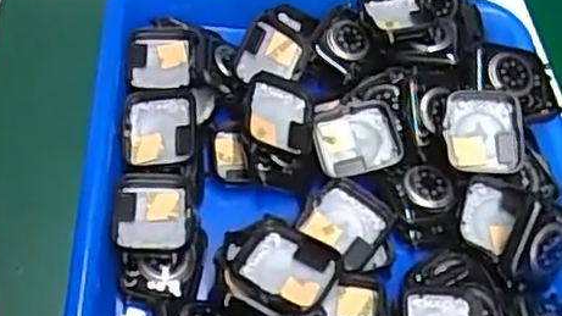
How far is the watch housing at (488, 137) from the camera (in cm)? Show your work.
Edge pixels: (483, 90), (483, 174)
True span ≈ 4.2 cm
Span in pixels = 174 − 90 = 84 px
Focal length ≈ 730 px
Depth = focal length × true span ÷ span in pixels = 730 × 4.2 ÷ 84 = 36.5 cm
